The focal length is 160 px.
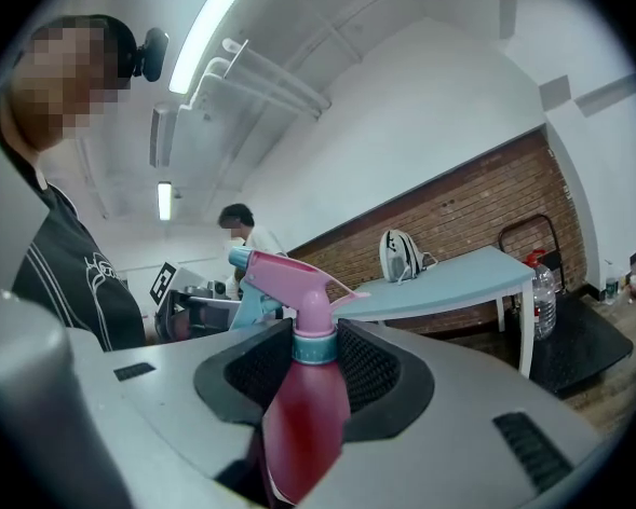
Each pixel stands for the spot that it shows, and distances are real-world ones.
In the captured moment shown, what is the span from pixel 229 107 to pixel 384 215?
223.4 centimetres

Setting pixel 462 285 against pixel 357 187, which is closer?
pixel 462 285

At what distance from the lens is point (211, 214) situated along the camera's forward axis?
11.257 ft

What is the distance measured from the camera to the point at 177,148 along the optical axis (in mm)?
1576

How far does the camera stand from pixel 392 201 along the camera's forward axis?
1416mm

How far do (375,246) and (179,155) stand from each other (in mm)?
2950

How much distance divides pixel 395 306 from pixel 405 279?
1.542ft

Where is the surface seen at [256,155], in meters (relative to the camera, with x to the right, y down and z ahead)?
(-1.011, -1.603, 2.293)

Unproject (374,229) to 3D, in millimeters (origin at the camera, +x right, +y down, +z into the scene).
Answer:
(570, -253, 1587)

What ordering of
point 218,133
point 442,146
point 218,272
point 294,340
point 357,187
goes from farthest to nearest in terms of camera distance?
point 218,272
point 218,133
point 357,187
point 442,146
point 294,340

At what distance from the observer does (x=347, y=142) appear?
1.454 m

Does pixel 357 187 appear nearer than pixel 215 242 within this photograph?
Yes

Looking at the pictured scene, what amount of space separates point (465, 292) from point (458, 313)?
2.980ft

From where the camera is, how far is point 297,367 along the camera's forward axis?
0.096 meters

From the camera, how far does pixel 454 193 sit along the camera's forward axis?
3.483ft

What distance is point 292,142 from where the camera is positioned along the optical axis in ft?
6.337

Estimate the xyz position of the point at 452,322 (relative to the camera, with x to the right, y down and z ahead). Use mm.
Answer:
(1208, 636, 1172)

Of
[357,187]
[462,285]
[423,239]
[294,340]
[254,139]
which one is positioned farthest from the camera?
[254,139]

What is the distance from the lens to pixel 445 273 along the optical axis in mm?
908

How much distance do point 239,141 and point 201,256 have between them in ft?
9.283

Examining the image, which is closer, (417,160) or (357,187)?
(417,160)

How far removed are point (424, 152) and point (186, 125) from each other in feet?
8.834

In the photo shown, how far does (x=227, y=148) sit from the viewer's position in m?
1.964
